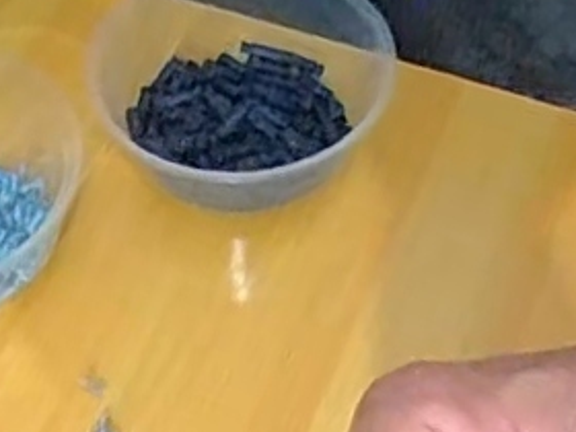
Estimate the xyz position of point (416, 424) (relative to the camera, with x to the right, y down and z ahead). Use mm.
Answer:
(27, 44, 247)

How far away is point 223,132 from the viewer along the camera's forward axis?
533 millimetres

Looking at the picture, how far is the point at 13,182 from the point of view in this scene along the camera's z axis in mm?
541

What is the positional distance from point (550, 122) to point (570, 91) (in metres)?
0.546

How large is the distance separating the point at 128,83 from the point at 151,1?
5.6 centimetres

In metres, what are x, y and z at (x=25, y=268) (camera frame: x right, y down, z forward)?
(-0.117, 0.023, 0.510)

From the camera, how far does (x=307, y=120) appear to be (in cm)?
55.2

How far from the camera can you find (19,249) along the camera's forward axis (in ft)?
1.675

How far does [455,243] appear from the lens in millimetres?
531

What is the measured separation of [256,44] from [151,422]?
212 mm

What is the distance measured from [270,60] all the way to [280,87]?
0.073 ft

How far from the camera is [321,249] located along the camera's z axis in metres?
0.519

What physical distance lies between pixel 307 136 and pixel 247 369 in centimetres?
11.8

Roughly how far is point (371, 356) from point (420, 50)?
656 mm

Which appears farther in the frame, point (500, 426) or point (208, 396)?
point (208, 396)

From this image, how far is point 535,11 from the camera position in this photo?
103.5 centimetres

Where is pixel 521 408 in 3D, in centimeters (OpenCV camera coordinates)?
(4.9, 4.0, 24.5)

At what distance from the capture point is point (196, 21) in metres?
0.625

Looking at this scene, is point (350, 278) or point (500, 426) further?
point (350, 278)

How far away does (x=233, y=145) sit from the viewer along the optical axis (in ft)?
1.743
